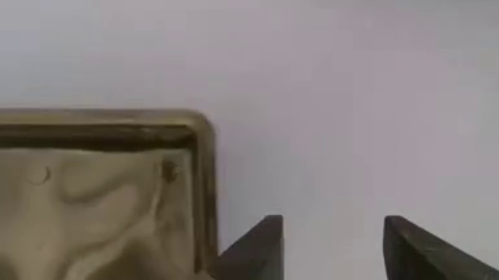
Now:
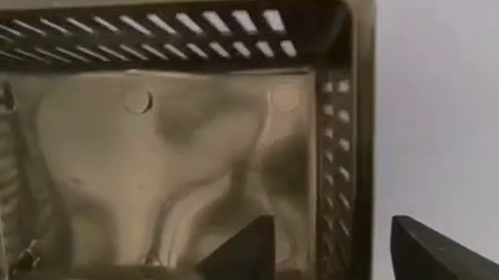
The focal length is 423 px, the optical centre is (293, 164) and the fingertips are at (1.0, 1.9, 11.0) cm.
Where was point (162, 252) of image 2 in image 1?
out of view
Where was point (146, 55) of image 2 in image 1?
[42, 140]
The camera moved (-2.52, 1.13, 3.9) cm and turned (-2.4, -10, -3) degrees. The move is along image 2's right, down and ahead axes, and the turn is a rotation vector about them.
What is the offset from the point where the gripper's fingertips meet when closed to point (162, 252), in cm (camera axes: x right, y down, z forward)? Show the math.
In image 1: out of view, so can't triangulate
Depth ≈ 16.3 cm
Right of the camera = (x - centre x) * depth / focal length = (162 - 293) * 16.3 / 423 = -5.0 cm
Down from the camera = (y - centre y) * depth / focal length = (252 - 164) * 16.3 / 423 = 3.4 cm
From the fingertips = (right, down, depth) - fingertips = (-5.0, 3.4, 16.3) - (1.0, 1.9, 11.0) = (-6.0, 1.5, 5.3) cm
Between the fingers? no
